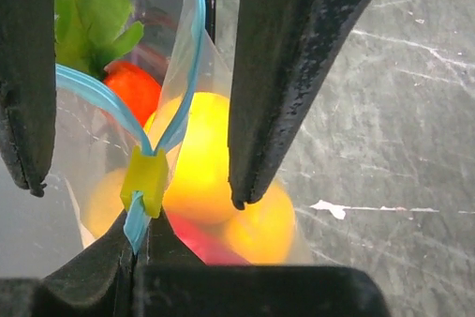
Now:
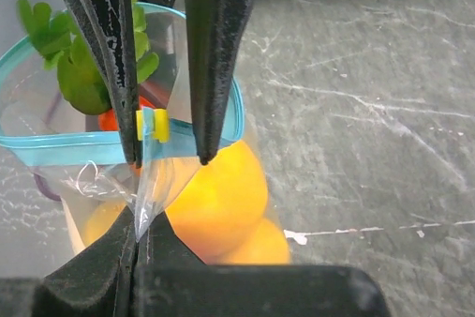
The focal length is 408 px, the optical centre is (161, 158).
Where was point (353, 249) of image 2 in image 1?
[398, 231]
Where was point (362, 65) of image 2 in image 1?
[446, 9]
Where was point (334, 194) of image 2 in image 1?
[386, 165]
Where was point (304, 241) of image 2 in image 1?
[341, 215]
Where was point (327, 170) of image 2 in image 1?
[381, 136]
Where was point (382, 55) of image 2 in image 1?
out of view
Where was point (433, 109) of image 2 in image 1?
out of view
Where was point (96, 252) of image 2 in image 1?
on the gripper
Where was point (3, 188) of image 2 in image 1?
hidden
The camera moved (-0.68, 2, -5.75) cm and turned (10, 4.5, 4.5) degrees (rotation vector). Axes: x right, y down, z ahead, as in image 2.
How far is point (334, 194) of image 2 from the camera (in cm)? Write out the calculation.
Same point in image 1: (386, 165)
Lens distortion: small
With the camera's turn undone = (386, 165) rotated by (-10, -4.5, -4.5) degrees = (351, 219)
Disparity in y = 219 − 194 = 25 px
Pixels from centre = 219 − 158 = 61 px
Depth = (focal length × move down − pixels from centre × move ahead) ÷ disparity = (408 × 2 − 61 × (-5.75)) ÷ 25 = (816 − (-350.75)) ÷ 25 = 1166.75 ÷ 25 = 46.7 cm
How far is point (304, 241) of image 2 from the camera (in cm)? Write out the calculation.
Same point in image 1: (341, 215)
Lens distortion: small
With the camera's turn undone = (341, 215) rotated by (-10, -4.5, -4.5) degrees = (316, 274)
Disparity in y = 274 − 241 = 33 px
Pixels from centre = 274 − 158 = 116 px
Depth = (focal length × move down − pixels from centre × move ahead) ÷ disparity = (408 × 2 − 116 × (-5.75)) ÷ 33 = (816 − (-667)) ÷ 33 = 1483 ÷ 33 = 44.9 cm
